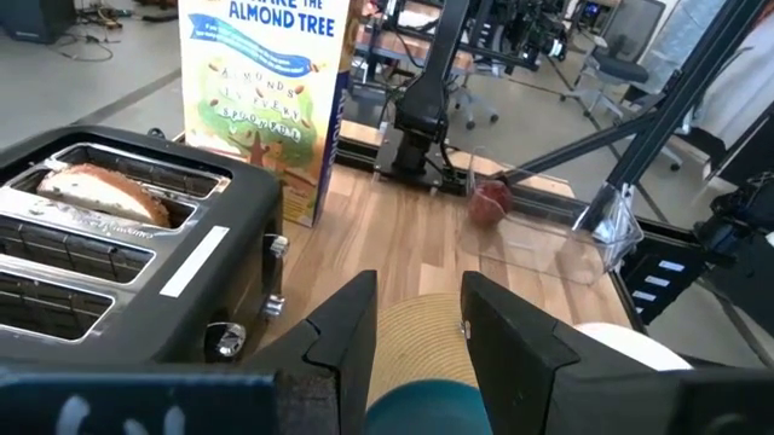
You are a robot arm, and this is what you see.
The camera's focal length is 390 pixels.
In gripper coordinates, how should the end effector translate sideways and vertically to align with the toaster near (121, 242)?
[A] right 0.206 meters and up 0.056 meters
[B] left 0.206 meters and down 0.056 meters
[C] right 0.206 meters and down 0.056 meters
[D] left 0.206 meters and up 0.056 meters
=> B
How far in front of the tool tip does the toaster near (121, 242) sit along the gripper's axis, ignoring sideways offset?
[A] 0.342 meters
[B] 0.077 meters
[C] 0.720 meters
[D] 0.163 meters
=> D
